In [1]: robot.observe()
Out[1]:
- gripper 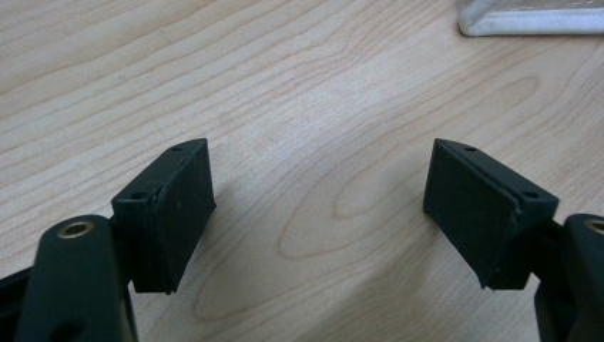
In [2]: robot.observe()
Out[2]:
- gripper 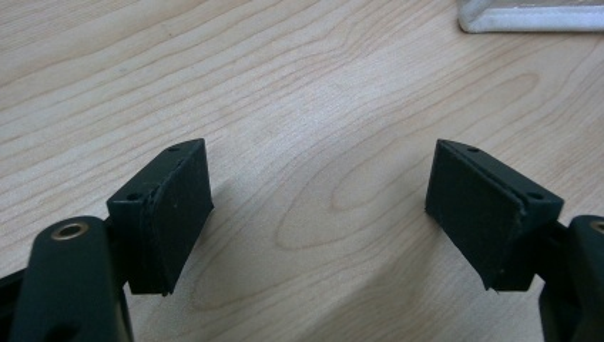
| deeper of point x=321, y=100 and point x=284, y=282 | Point x=321, y=100 |
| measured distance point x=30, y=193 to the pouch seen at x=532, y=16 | 8.2 in |
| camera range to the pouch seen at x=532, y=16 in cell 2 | 5.3 in |
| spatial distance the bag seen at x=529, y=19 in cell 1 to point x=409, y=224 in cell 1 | 4.3 in |
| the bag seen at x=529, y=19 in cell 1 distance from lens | 5.3 in |
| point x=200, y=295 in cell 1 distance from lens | 3.6 in |
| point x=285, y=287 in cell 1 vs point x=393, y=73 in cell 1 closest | Point x=285, y=287 in cell 1 |
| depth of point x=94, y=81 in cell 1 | 4.8 in |
